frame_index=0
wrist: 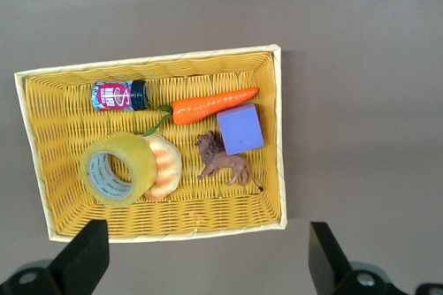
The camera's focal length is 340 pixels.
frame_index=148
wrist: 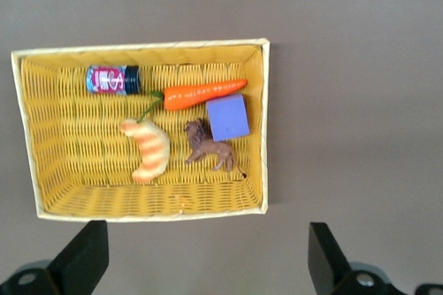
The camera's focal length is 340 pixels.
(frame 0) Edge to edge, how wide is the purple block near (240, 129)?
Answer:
6.0 cm.
